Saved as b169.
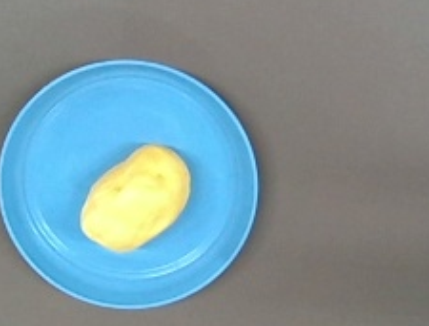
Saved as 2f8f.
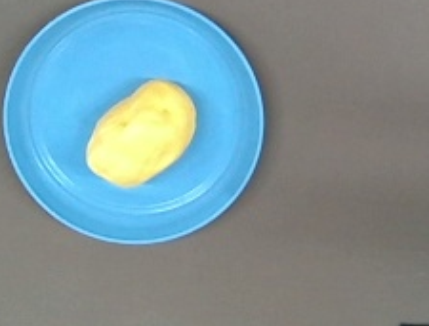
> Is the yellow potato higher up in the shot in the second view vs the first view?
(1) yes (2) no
1
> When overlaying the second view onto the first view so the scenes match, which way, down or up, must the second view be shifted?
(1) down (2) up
1
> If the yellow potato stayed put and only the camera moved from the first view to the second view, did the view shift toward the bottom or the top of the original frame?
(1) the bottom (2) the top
1
